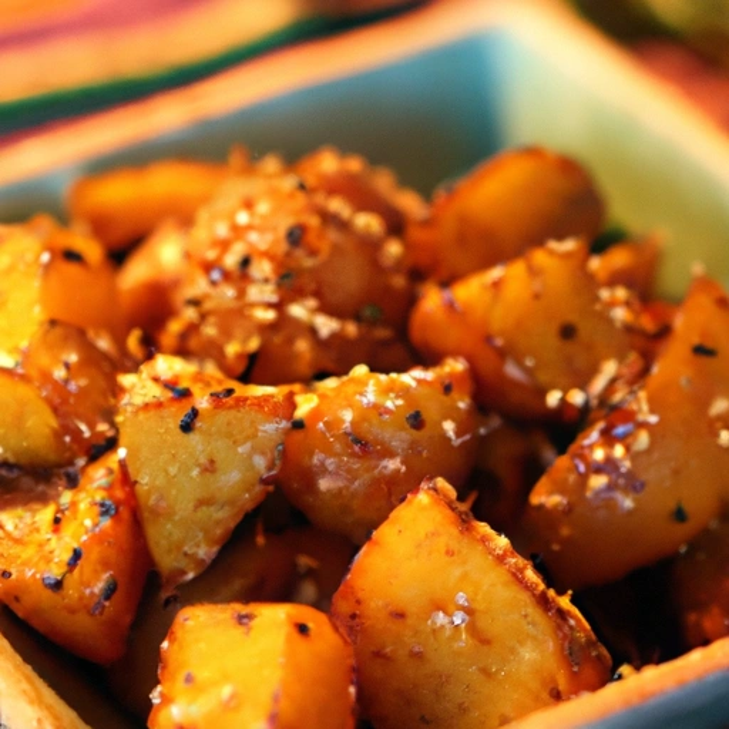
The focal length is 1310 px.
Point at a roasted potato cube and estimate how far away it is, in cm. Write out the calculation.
Location: (288, 284)
Edges: (185, 278), (410, 292)
Size in the image = sqrt((410 - 185)^2 + (292 - 278)^2) = 225 px
Real size ≈ 3.6 cm
Distance from the camera = focal length * real size / size in the image = 1310 * 3.6 / 225 = 21.0 cm
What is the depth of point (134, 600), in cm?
18.3
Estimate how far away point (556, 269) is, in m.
0.203
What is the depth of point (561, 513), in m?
0.189
